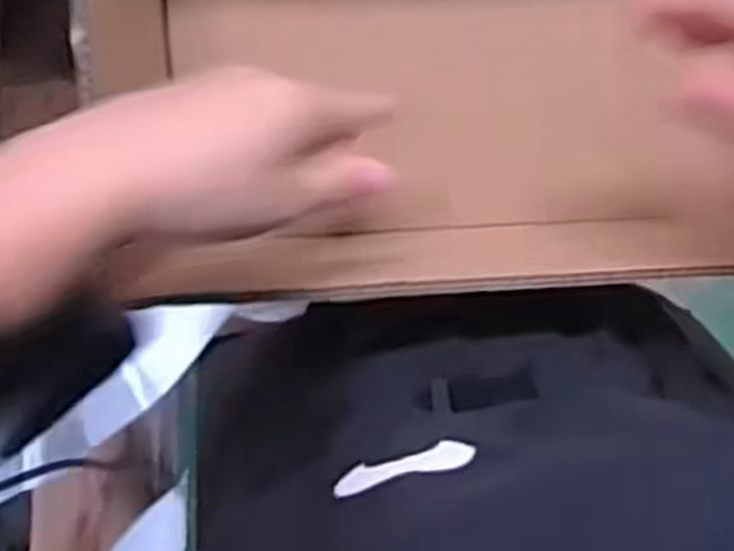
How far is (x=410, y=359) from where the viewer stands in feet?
1.545

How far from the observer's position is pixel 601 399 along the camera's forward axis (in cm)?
35.6

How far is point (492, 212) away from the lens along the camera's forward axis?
1.829ft

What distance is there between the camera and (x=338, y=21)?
52.2 centimetres

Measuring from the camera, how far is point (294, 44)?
51.9 centimetres

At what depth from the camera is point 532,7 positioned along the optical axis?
1.714ft

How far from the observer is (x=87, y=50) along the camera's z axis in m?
0.418

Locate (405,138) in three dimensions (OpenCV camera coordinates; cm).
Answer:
(2.4, -8.1, 54.5)

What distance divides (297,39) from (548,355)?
0.223m

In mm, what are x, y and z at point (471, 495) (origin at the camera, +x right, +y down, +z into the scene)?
(32, 62, 278)

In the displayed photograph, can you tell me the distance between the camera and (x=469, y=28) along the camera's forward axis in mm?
530

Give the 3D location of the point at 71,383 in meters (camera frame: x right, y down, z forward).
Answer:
(-0.104, 0.036, 0.378)

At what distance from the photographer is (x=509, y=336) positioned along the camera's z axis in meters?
0.473
